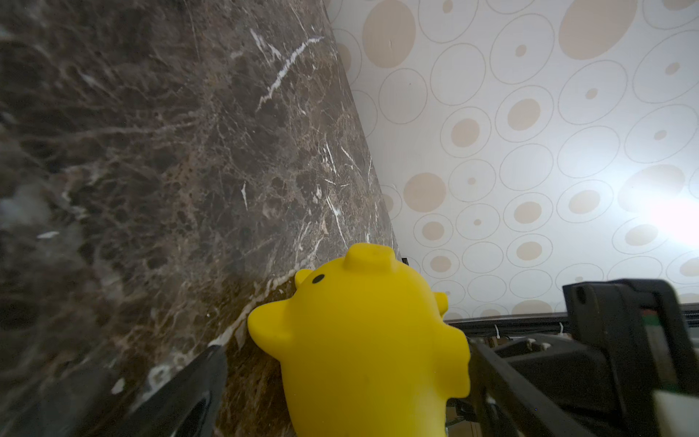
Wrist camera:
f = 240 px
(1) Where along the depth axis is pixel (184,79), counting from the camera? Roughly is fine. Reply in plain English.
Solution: Pixel (184,79) lies at roughly 13 centimeters from the camera.
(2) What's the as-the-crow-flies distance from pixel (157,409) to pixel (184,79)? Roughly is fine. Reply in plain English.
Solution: The distance from pixel (157,409) to pixel (184,79) is 14 centimeters.
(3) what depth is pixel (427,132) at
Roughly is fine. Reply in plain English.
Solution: Looking through the camera, pixel (427,132) is about 56 centimeters away.
